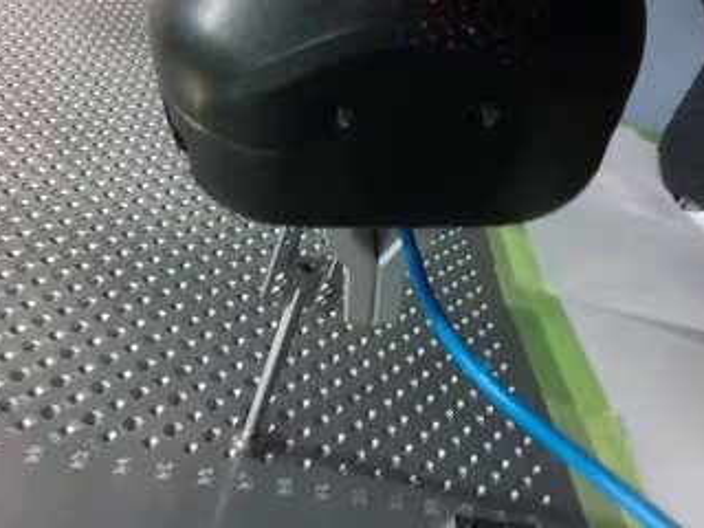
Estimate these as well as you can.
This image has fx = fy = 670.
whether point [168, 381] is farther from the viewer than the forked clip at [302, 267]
Yes
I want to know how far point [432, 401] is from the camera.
Looks like 41.2 cm.
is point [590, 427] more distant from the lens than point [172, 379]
Yes
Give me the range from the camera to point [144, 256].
It's 42.9 cm away.
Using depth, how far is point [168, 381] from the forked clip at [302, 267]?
About 13.5 cm apart.
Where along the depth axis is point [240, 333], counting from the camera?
About 40.5 cm.
